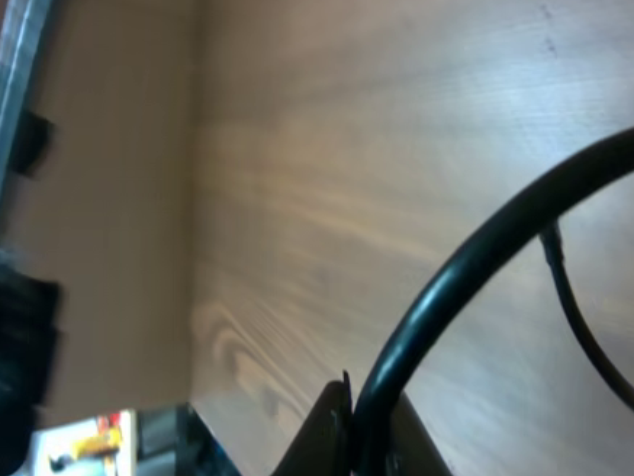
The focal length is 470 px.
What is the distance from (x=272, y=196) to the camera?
58.2cm

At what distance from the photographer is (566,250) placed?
26.5cm

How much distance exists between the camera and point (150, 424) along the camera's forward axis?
223.4 centimetres

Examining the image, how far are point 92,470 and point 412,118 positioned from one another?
7.174 ft

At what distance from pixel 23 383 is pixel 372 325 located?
1.158ft

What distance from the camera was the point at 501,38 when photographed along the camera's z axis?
29.5 centimetres

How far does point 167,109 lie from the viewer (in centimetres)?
77.8

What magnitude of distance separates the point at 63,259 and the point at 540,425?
2.323ft

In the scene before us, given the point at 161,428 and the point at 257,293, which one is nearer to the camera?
the point at 257,293

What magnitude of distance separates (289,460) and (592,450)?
272mm

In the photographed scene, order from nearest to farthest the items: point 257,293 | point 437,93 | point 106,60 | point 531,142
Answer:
point 531,142, point 437,93, point 257,293, point 106,60

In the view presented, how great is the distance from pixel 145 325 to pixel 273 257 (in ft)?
1.21

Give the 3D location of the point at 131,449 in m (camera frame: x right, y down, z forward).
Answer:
(-0.715, 0.821, 1.914)

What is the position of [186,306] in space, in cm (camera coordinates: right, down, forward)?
(-22.9, 12.2, 86.6)

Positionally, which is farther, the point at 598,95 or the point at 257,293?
the point at 257,293

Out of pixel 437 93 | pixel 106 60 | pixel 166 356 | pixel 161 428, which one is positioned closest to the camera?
pixel 437 93

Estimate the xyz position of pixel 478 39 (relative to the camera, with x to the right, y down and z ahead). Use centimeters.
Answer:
(11.1, -13.6, 31.1)

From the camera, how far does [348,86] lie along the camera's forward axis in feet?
1.44

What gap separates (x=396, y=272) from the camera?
396 millimetres

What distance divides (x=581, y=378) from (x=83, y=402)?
790 millimetres

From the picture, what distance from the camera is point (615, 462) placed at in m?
0.25

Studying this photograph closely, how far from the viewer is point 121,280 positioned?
31.57 inches
